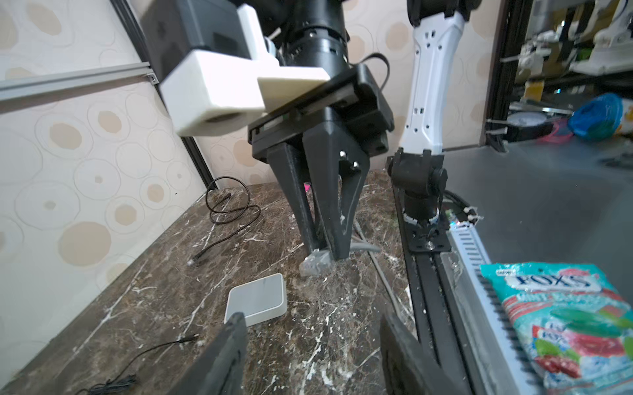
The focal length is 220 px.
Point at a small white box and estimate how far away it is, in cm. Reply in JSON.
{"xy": [258, 298], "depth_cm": 38.9}
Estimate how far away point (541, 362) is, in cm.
23.3
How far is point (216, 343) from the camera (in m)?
0.074
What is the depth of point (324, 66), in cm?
15.6
